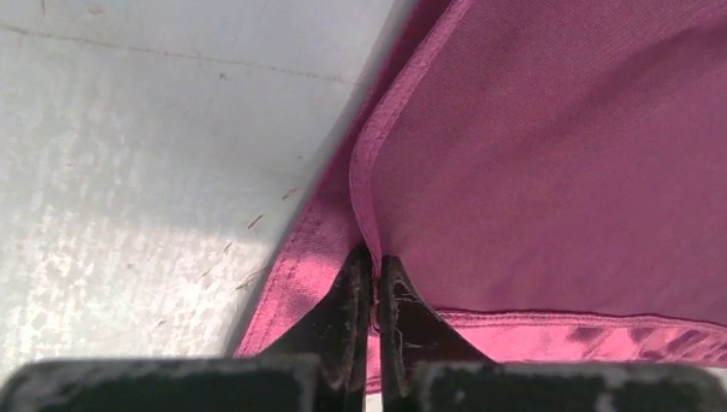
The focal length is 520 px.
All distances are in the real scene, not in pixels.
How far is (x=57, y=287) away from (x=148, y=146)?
0.044 m

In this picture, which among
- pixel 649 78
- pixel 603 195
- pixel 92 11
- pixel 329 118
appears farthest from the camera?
pixel 603 195

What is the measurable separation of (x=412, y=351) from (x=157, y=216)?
0.069 metres

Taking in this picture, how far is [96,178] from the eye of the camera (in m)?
0.106

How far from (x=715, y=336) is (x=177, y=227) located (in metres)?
0.343

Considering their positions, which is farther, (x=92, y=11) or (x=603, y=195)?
(x=603, y=195)

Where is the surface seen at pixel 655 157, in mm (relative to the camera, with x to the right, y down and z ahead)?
(100, -17, 172)

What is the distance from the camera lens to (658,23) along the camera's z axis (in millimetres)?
132

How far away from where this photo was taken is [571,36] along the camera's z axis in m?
0.125

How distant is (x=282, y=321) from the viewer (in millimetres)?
157

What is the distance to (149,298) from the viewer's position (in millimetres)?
133

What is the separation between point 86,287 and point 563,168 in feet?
0.445

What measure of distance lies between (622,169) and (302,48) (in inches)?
4.77

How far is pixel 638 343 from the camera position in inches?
11.04

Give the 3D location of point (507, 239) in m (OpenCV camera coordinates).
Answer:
(0.048, 0.011, 0.172)

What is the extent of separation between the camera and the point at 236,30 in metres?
0.096

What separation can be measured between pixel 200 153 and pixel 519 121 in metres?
0.082

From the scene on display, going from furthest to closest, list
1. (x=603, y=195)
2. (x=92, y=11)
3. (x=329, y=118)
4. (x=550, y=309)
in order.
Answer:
1. (x=550, y=309)
2. (x=603, y=195)
3. (x=329, y=118)
4. (x=92, y=11)

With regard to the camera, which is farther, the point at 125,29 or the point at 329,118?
the point at 329,118

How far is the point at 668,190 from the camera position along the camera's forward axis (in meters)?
0.190

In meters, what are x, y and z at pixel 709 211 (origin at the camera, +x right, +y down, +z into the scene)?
(0.147, 0.002, 0.212)

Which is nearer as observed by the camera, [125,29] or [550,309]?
[125,29]

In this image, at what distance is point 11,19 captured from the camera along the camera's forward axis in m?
0.083
